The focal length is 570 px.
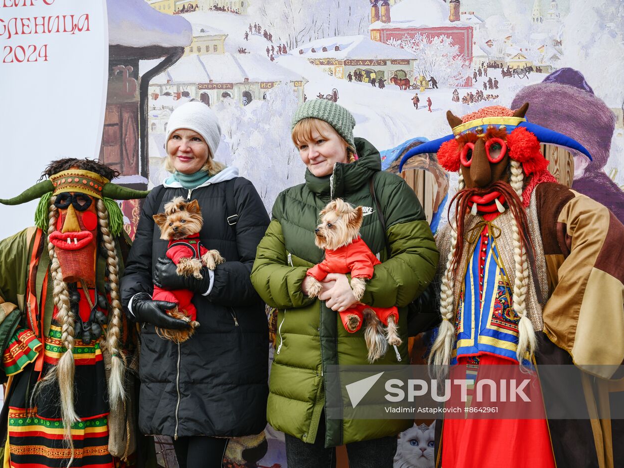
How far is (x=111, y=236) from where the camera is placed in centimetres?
291

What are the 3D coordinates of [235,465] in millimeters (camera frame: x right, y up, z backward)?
(-492, -1479, -3658)

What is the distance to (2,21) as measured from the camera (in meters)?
3.86

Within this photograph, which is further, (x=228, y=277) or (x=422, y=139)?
(x=422, y=139)

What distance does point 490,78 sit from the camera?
128 inches

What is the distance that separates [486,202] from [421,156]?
3.73 ft

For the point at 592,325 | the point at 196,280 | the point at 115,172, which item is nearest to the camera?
the point at 592,325

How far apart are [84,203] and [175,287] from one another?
2.35 feet

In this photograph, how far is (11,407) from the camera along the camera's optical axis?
9.05ft

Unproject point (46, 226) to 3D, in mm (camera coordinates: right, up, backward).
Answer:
(-1323, 35, -2837)

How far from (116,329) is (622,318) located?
2186mm

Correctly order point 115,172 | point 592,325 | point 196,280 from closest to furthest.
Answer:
point 592,325 → point 196,280 → point 115,172

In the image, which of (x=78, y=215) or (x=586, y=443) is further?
(x=78, y=215)

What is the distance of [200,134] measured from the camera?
2.78 m

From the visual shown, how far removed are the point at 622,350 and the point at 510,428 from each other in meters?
0.50

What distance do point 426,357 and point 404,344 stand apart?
76cm

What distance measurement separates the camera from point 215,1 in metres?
3.68

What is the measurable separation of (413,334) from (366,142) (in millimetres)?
914

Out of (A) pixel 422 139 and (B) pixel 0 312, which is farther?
(A) pixel 422 139

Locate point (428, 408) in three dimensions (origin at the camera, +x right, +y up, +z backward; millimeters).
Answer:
(520, -779, -2573)

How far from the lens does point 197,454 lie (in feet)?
8.45

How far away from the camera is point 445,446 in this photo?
2372mm

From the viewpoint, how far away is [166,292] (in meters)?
2.55
